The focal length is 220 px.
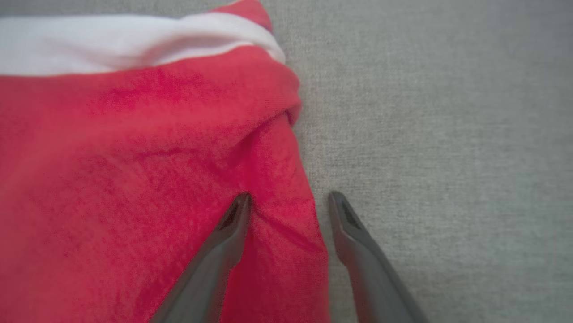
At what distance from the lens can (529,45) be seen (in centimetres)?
9.8

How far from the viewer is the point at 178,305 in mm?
58
